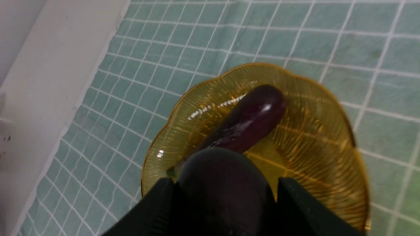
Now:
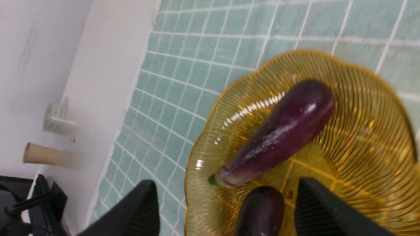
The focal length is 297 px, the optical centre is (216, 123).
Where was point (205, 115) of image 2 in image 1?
[165, 114]
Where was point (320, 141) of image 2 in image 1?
[273, 137]
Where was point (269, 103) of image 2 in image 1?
[228, 104]
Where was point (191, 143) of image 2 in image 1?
[149, 140]
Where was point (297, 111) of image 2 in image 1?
[256, 109]
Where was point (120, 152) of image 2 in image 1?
[66, 150]
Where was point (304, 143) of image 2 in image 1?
[258, 137]
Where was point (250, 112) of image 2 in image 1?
[210, 111]
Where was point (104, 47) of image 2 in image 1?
[56, 45]
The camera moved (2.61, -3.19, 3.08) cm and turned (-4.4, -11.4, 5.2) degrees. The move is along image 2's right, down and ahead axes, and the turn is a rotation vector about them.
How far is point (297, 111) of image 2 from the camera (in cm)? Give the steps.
Same point in image 1: (256, 109)
Lens distortion: small
Without the rotation = (256, 109) rotated by (4.4, 11.4, -5.2) degrees = (317, 78)
Parallax in y = 78 - 111 = -33 px
Pixels from centre = 78 - 123 = -45 px
Depth = (focal length · move down - pixels from centre · move ahead) / parallax = (297 · (-3.19) - (-45) · 3.08) / (-33) = (-947.43 - (-138.6)) / (-33) = -808.83 / (-33) = 24.5 cm
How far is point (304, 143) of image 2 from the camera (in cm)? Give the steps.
Same point in image 1: (258, 137)
Lens distortion: small
Without the rotation = (258, 137) rotated by (4.4, 11.4, -5.2) degrees = (321, 107)
Parallax in y = 107 - 143 = -36 px
Pixels from centre = 107 - 123 = -16 px
Depth = (focal length · move down - pixels from centre · move ahead) / parallax = (297 · (-3.19) - (-16) · 3.08) / (-36) = (-947.43 - (-49.28)) / (-36) = -898.15 / (-36) = 24.9 cm
